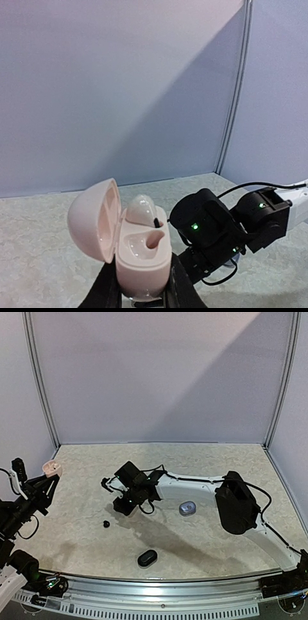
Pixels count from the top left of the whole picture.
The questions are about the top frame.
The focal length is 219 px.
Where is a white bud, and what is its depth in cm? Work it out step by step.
Position in the image: (142, 210)
Edges: (127, 206), (156, 212)
Apparent size = √((156 - 127)² + (212 - 206)²) = 30 px
Real size ≈ 1.2 cm
Depth = focal length × real size / apparent size = 219 × 1.2 / 30 = 8.8 cm
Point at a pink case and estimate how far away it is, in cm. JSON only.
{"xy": [142, 256], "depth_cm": 7.0}
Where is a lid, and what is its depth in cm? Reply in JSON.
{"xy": [92, 218], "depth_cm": 7.1}
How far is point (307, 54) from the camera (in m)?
0.666
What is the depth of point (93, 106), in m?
0.642
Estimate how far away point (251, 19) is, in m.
0.865
